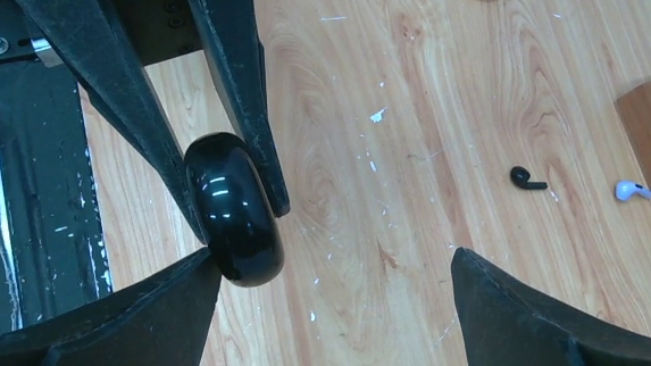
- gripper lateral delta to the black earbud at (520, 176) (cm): 14.0 right
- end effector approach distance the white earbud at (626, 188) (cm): 15.9
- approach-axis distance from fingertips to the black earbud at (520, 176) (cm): 16.3
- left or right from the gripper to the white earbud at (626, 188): right
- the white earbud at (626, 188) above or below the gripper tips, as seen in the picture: above
